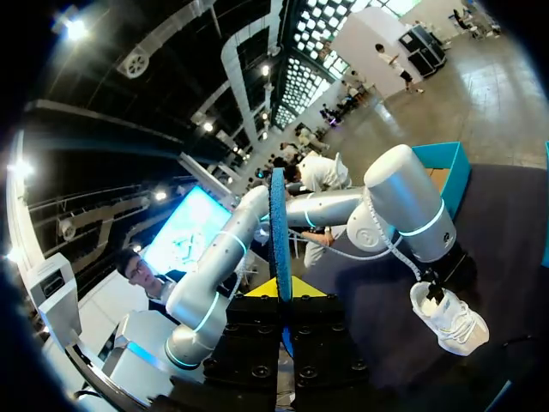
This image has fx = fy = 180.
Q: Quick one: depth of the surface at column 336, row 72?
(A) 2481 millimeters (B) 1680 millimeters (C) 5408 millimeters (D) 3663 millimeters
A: C
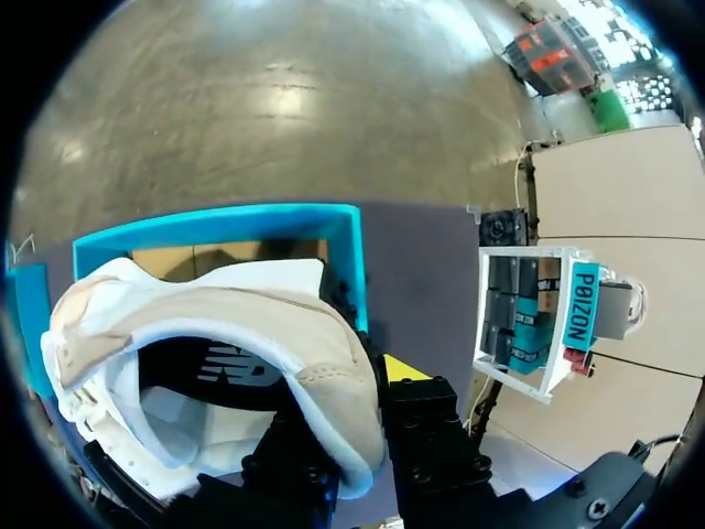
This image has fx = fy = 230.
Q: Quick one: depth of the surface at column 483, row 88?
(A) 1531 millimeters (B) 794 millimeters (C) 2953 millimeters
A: A
